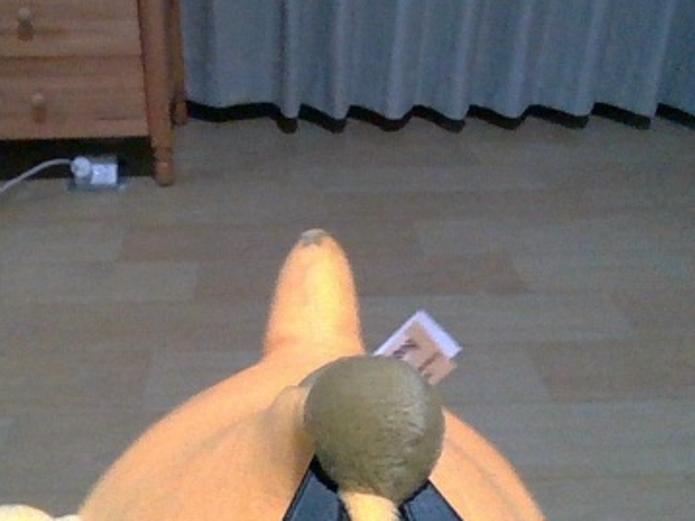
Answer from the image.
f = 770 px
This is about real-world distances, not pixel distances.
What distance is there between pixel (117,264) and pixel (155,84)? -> About 0.34 m.
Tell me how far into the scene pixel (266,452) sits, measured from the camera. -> About 0.10 m from the camera.
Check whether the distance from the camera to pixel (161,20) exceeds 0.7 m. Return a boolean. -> True
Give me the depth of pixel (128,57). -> It's about 1.32 m away.
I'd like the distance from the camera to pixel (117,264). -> 1.21 m from the camera.
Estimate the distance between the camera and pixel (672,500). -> Maybe 0.87 m.
